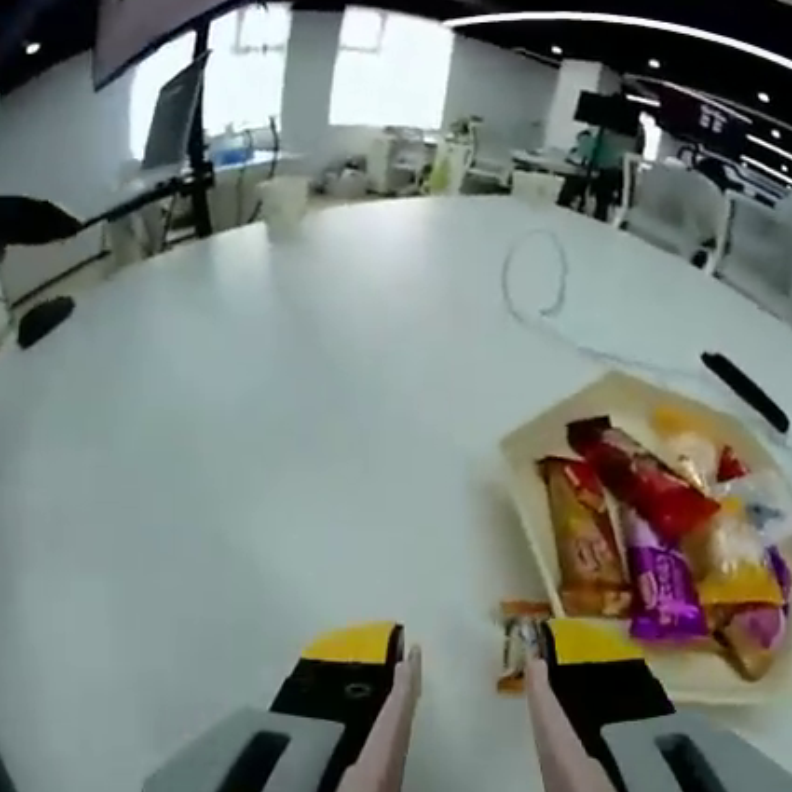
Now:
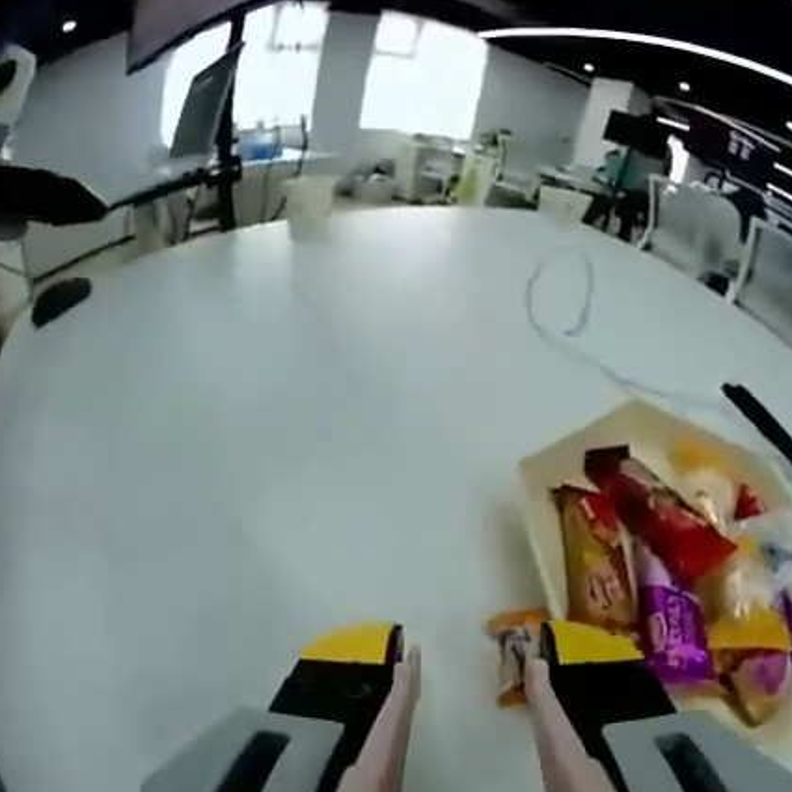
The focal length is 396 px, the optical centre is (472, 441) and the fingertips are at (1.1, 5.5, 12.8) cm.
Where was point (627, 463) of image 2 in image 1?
[608, 432]
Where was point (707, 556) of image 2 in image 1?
[691, 515]
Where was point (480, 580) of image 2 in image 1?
[473, 557]
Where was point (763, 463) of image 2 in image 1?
[744, 426]
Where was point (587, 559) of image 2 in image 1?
[574, 525]
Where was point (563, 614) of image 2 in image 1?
[556, 585]
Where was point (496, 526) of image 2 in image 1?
[484, 506]
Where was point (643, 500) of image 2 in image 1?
[626, 465]
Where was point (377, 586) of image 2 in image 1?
[372, 576]
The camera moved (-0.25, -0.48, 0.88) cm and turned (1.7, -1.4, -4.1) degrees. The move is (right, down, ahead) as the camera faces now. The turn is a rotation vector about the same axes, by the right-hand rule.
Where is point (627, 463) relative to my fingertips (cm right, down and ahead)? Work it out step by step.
Same point in image 1: (608, 432)
Lens distortion: small
Corrected for the turn = (608, 432) rotated by (-1.7, 1.4, 4.1) degrees = (619, 454)
Shift in y = 454 − 463 = -9 px, too small to triangulate
Depth by eye ≈ 20.8 cm
Right of the camera ≈ 8.6 cm
Down from the camera ≈ 1.2 cm
From the fingertips = (right, down, depth) − fingertips = (8.6, 1.2, 20.8) − (1.1, 5.5, 12.8) = (7.5, -4.3, 8.0) cm
Between the fingers? no
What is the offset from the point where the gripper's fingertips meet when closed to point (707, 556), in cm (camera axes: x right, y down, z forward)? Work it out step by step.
Same point in image 1: (691, 515)
Lens distortion: too large to triangulate
Depth by eye ≈ 15.2 cm
Right of the camera ≈ 10.7 cm
Down from the camera ≈ 5.3 cm
From the fingertips = (right, down, depth) − fingertips = (10.7, 5.3, 15.2) − (1.1, 5.5, 12.8) = (9.6, -0.2, 2.4) cm
Between the fingers? no
